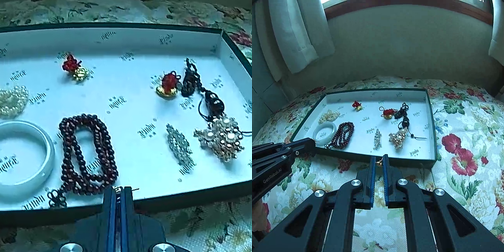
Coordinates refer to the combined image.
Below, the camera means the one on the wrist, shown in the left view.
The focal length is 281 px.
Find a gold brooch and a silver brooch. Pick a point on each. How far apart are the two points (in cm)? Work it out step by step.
Gold brooch: at (223, 138), depth ≈ 23.8 cm
Silver brooch: at (179, 145), depth ≈ 23.7 cm
Gap across the image ≈ 4.1 cm
Depth gap = 23.8 − 23.7 = 0.1 cm
Distance = √(gap across the image² + depth gap²) = √(4.1² + 0.1²) = 4.1 cm
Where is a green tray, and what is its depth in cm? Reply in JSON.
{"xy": [226, 188], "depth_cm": 18.9}
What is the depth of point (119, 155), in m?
0.23
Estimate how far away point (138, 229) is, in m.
0.09
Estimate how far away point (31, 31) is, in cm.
28.7
